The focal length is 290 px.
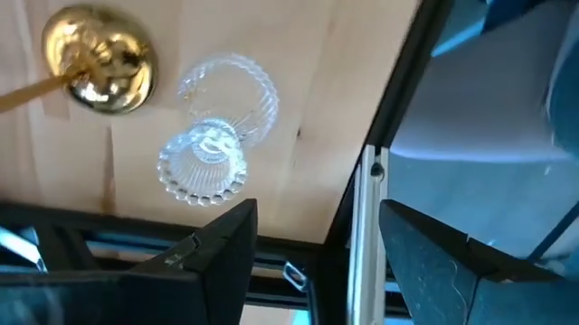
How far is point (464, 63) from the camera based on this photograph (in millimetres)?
423

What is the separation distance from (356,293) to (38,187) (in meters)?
0.259

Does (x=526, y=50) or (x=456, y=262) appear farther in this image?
(x=526, y=50)

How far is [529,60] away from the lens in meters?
0.393

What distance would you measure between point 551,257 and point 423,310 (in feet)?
5.808

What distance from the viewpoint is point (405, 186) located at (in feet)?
3.934

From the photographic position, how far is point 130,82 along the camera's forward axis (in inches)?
7.24

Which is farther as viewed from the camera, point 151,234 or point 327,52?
point 151,234

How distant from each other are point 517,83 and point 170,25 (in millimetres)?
449

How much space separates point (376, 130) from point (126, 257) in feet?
0.780

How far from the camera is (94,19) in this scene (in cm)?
16.9

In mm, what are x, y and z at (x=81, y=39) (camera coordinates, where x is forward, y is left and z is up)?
(170, 123, 74)

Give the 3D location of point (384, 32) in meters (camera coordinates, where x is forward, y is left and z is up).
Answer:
(0.189, -0.060, 0.086)

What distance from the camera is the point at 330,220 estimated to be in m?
0.267

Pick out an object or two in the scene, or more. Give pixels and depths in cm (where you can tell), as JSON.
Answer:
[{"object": "black frame rail", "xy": [395, 106], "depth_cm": 21.6}, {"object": "clear glass candle stick holder", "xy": [213, 153]}]

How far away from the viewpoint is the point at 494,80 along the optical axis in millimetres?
412

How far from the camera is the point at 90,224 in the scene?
237 millimetres
